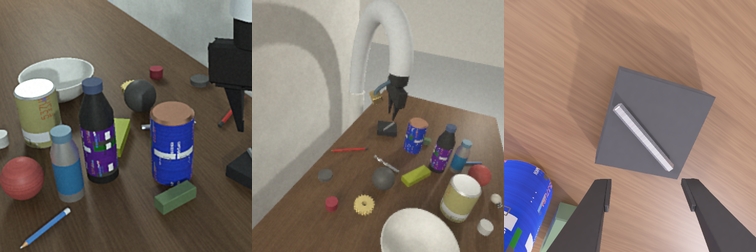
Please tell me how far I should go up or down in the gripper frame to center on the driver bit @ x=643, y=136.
Target offset 0.3 cm up.
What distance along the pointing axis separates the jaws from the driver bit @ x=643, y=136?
Looks like 4.8 cm.
